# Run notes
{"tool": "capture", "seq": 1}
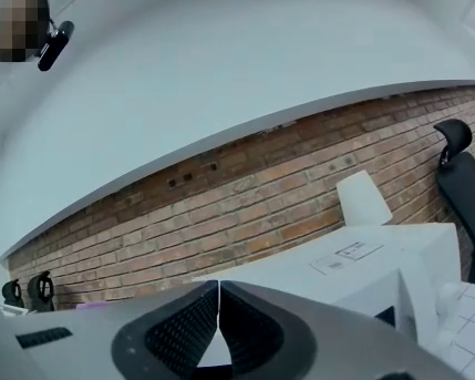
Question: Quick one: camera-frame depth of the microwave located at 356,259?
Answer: 183 millimeters

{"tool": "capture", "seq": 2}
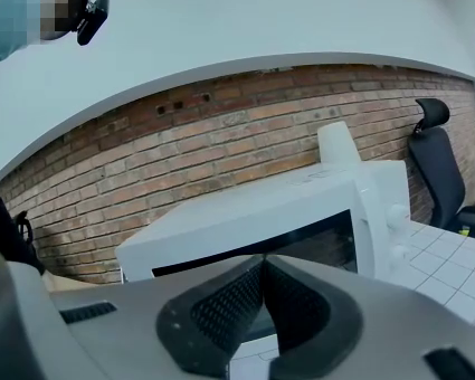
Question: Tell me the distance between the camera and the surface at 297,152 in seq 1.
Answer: 667 millimeters

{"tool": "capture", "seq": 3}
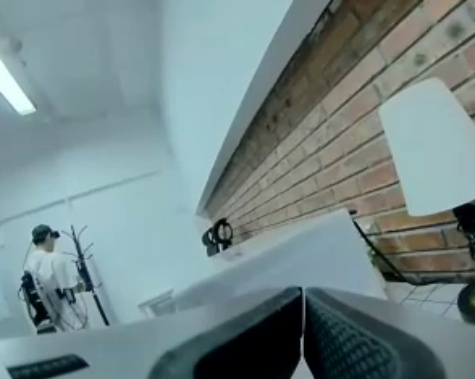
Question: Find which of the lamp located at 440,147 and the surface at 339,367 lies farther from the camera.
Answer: The lamp located at 440,147

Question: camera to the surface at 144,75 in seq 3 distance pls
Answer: 2772 millimeters

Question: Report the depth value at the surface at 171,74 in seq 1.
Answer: 657 millimeters

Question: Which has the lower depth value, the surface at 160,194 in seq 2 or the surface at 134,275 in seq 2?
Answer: The surface at 134,275 in seq 2

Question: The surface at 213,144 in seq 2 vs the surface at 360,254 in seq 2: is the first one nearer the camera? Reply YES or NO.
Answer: NO

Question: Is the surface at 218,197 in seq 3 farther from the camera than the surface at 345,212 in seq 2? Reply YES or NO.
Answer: YES

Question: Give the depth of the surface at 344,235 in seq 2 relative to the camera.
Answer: 198 millimeters

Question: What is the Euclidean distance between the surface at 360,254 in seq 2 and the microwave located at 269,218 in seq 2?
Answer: 144 millimeters

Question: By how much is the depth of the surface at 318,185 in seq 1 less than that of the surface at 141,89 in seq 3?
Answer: 2406 millimeters

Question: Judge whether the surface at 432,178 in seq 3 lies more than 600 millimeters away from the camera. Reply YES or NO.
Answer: NO

